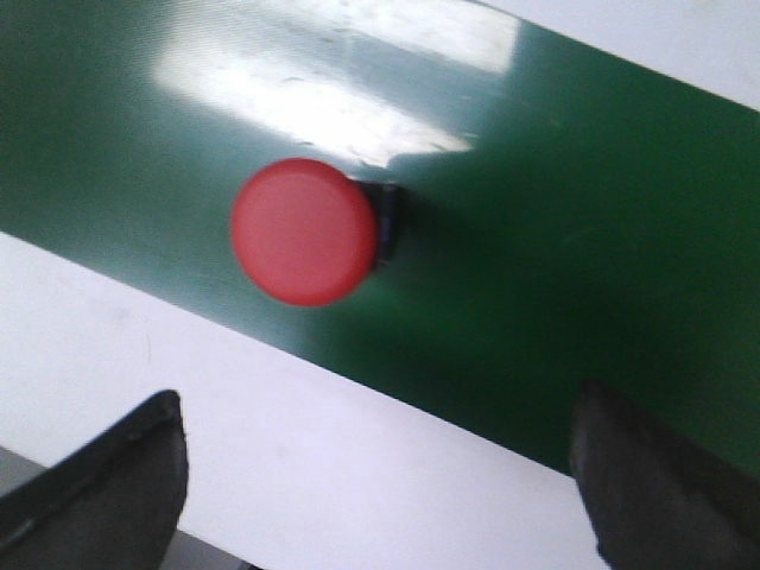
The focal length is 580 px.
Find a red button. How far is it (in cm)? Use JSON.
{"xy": [304, 228], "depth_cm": 12.7}
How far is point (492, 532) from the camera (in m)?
0.312
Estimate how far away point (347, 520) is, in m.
0.320
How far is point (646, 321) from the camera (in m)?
0.217
